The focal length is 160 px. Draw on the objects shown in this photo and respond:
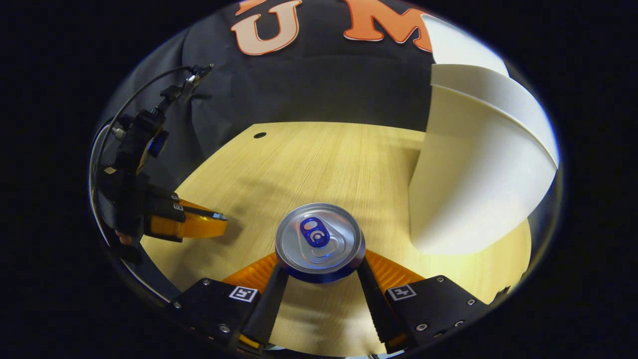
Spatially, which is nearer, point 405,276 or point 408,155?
point 405,276

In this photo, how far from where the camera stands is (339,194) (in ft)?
1.004

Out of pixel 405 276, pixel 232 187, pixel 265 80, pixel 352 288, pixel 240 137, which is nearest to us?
pixel 405 276

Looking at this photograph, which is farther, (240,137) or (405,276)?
(240,137)

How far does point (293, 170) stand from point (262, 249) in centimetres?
21.9

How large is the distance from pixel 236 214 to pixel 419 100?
63.0 centimetres

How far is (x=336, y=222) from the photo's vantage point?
0.113 meters

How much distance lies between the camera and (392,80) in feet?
1.149

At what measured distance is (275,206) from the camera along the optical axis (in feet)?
0.978

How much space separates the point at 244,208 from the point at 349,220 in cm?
25.5

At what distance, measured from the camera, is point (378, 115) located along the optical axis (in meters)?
0.493

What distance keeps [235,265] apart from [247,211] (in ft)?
0.418

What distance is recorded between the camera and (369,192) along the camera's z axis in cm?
30.1

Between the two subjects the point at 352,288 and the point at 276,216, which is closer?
the point at 352,288

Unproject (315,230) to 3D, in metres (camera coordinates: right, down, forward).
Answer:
(-0.003, 0.036, 0.107)

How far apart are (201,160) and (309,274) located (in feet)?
2.340

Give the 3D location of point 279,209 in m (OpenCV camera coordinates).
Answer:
(-0.076, 0.053, 0.293)

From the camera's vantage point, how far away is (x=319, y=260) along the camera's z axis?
9.7 cm

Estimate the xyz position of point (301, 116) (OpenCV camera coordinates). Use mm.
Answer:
(-72, -310, 591)

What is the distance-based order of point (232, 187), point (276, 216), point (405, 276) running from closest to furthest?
point (405, 276) < point (276, 216) < point (232, 187)

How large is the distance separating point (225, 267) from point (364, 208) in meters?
0.275

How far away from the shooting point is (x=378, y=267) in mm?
102

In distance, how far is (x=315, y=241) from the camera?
0.103m
